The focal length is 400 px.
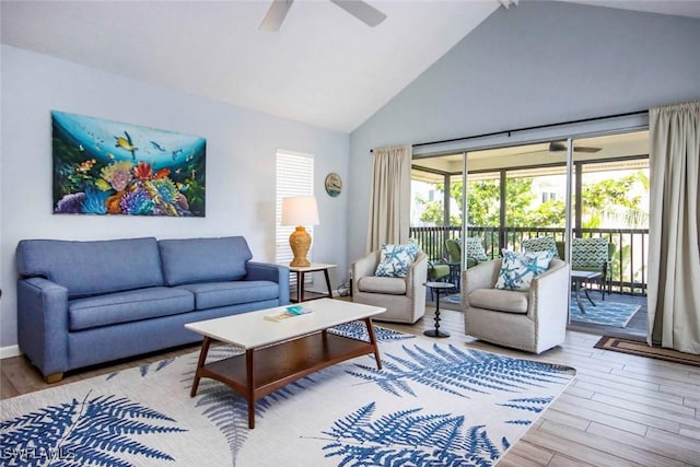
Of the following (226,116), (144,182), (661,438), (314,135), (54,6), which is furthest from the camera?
(314,135)

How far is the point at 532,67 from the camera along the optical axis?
177 inches

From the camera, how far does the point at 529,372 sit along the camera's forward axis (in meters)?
3.05

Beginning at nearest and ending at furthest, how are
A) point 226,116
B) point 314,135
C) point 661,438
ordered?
point 661,438 < point 226,116 < point 314,135

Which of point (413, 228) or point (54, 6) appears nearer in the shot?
point (54, 6)

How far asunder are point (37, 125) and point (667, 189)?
5.56 meters

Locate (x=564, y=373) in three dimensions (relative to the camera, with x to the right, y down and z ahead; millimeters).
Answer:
(1613, 1051, 3037)

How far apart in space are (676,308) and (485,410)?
7.97 feet

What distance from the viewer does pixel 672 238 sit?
3596mm

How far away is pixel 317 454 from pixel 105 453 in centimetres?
103

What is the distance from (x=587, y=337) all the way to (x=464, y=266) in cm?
163

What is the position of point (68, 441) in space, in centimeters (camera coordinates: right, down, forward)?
(-144, 106, 206)

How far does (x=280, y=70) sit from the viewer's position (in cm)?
458

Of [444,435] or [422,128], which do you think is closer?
[444,435]

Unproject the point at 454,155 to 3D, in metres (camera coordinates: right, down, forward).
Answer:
(1.36, -1.01, 5.28)

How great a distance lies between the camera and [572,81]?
4238mm

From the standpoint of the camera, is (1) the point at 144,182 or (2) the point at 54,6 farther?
(1) the point at 144,182

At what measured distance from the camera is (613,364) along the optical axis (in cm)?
322

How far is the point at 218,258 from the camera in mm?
4352

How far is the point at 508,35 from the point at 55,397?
541 cm

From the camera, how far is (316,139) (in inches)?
233

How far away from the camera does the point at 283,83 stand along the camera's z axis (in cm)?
480

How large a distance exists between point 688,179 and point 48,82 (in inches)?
222
